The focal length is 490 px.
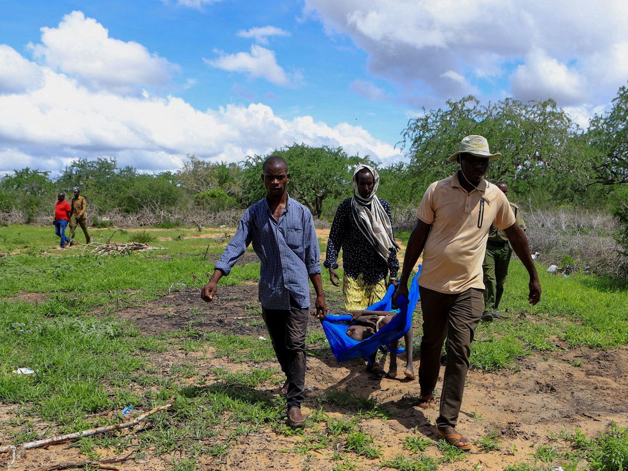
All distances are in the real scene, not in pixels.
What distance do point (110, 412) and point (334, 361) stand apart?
226cm

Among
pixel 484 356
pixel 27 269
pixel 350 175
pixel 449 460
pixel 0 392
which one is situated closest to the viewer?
pixel 449 460

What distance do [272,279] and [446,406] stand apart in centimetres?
149

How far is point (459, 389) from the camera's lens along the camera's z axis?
3.37m

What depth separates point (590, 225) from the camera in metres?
14.6

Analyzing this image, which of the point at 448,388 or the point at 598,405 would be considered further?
the point at 598,405

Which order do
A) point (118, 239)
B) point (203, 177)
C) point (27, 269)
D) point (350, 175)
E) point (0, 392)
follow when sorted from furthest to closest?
1. point (203, 177)
2. point (350, 175)
3. point (118, 239)
4. point (27, 269)
5. point (0, 392)

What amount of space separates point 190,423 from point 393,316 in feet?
6.05

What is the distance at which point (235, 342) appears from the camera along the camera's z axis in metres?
5.52

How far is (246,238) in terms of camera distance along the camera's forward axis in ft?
12.1

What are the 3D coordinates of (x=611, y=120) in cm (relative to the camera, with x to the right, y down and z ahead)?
(1268, -490, 2120)

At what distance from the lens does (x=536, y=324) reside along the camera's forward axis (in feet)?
21.8

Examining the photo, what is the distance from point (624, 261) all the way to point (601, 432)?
289 inches

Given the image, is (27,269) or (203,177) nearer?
(27,269)

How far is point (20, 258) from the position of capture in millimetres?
11710

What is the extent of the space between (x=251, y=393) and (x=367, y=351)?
1.04 meters

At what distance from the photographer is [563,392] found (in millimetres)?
4419

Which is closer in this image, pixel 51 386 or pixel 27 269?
pixel 51 386

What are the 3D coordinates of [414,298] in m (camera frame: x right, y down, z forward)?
(0.89, 0.56, 4.35)

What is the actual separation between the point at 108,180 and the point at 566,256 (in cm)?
4028

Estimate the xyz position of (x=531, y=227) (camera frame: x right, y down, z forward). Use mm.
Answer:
(6612, -230, 15059)

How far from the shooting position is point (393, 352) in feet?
15.0

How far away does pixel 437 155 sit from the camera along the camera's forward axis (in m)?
19.4
